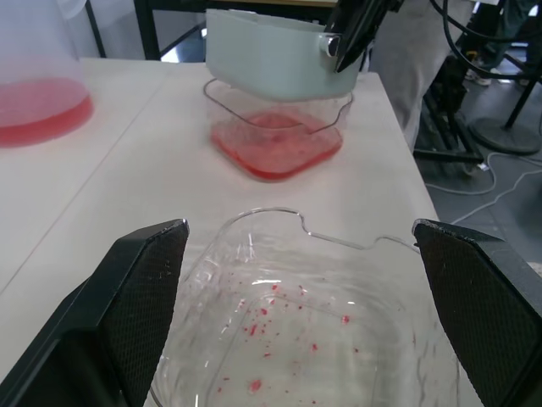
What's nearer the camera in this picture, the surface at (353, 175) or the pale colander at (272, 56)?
pale colander at (272, 56)
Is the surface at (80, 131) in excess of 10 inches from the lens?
yes
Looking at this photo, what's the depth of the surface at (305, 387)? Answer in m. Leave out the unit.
0.218
